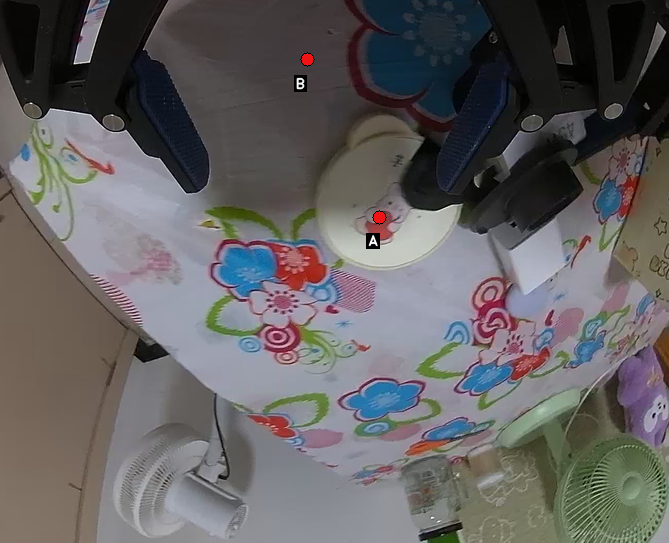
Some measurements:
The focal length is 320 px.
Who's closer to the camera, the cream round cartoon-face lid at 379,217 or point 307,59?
point 307,59
